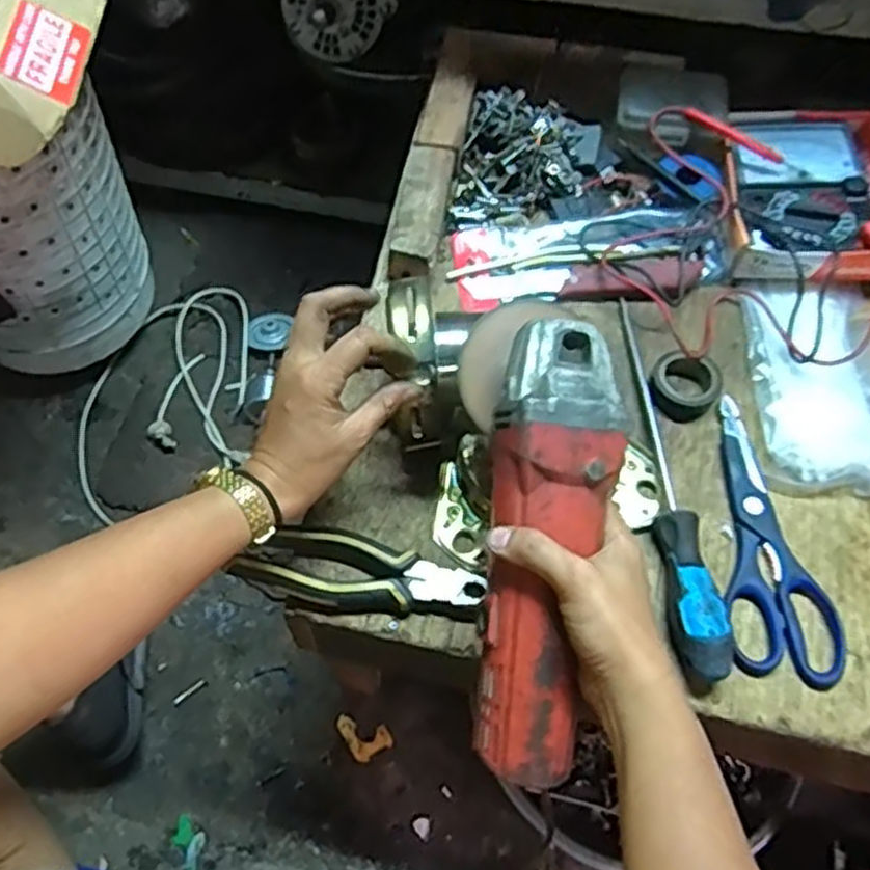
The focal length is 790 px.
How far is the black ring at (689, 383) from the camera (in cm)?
60.5
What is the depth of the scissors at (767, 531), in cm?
55.7
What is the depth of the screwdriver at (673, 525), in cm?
56.6
